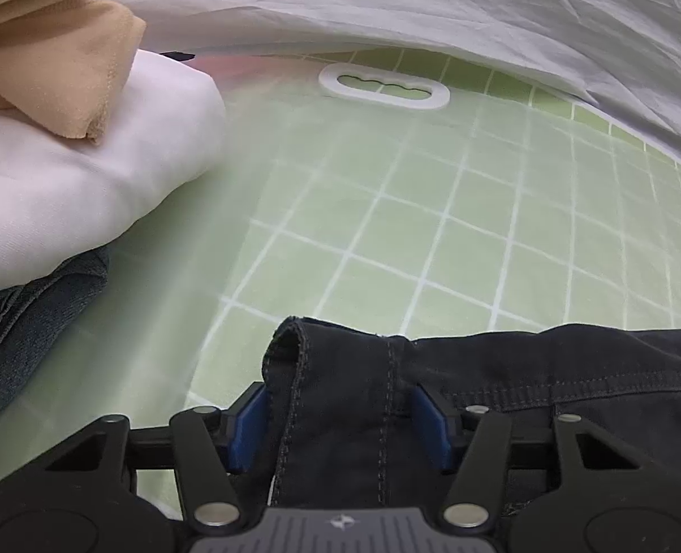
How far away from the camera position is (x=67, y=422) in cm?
15.0

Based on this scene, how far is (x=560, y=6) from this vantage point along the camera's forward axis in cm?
25.1

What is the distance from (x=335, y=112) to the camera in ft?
0.892

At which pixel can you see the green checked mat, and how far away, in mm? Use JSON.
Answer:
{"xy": [455, 220], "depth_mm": 222}

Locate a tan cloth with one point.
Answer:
(3,22)

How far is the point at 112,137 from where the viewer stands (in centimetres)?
14.1

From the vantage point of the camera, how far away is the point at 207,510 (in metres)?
0.060

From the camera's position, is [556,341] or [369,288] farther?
[369,288]

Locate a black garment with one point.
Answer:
(597, 418)

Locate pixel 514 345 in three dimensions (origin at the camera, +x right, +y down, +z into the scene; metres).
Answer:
(0.071, 0.028, 0.161)

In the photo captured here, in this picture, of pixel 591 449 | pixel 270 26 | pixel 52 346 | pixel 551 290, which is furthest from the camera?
pixel 270 26

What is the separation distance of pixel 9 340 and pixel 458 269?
0.720ft

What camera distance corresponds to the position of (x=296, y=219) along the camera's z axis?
0.711 ft

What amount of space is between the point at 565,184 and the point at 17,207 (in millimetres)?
292

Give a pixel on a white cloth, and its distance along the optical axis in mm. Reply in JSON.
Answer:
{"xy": [31, 198], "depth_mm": 112}

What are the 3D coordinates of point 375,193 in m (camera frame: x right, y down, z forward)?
(0.019, -0.046, 0.230)

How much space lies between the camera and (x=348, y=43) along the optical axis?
27.6 centimetres

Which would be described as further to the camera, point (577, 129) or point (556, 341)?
point (577, 129)

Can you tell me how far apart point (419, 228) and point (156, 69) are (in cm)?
15.4

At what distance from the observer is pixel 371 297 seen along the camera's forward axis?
0.632 feet

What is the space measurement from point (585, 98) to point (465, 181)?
0.178m
